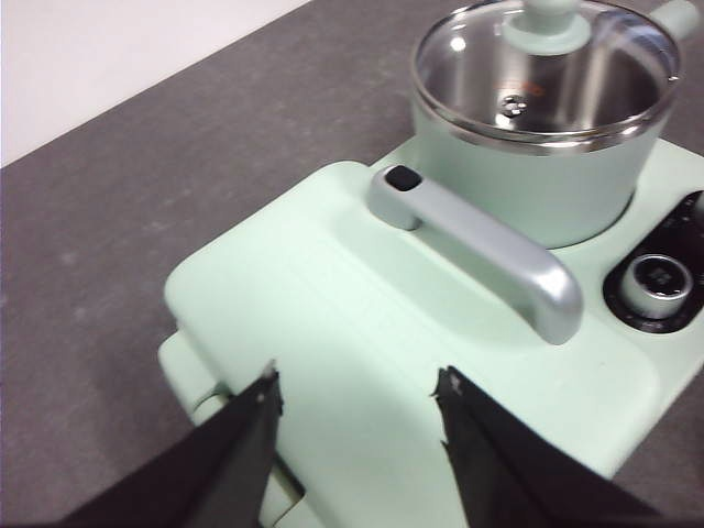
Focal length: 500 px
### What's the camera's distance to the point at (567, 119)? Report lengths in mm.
Roughly 272 mm.

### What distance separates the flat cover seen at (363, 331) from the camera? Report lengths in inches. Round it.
11 in, roughly.

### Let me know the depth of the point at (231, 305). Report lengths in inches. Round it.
About 12 in from the camera.

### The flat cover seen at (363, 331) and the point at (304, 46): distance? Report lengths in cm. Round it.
I'd say 49 cm.

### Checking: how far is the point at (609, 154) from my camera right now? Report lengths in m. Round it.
Close to 0.27 m.

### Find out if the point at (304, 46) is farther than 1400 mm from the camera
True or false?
false

